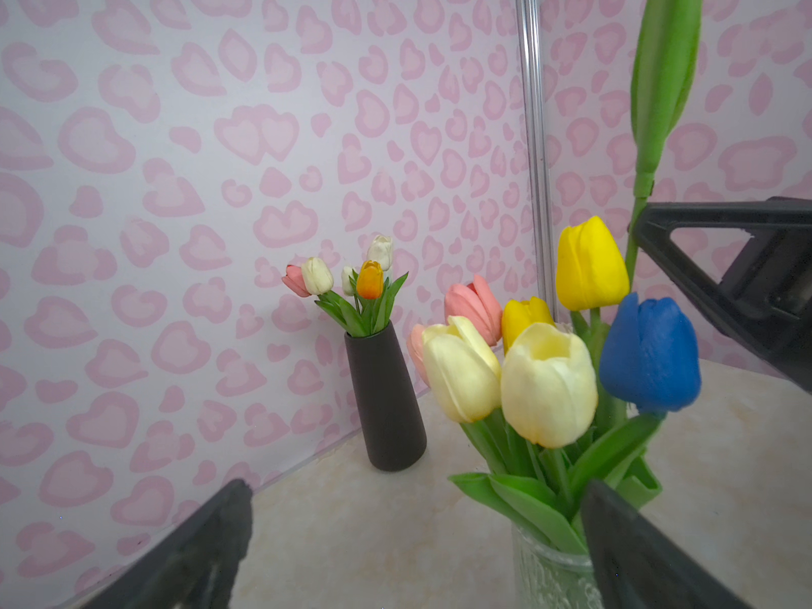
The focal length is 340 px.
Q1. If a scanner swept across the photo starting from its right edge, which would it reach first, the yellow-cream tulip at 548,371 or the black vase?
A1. the yellow-cream tulip

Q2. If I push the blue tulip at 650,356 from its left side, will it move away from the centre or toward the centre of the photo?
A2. away from the centre

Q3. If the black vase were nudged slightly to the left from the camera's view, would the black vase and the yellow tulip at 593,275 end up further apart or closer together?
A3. further apart

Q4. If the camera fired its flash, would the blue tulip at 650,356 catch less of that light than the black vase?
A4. no

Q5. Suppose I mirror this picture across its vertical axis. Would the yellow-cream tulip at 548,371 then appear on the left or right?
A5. left

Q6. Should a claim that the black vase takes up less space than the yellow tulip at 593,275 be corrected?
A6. yes

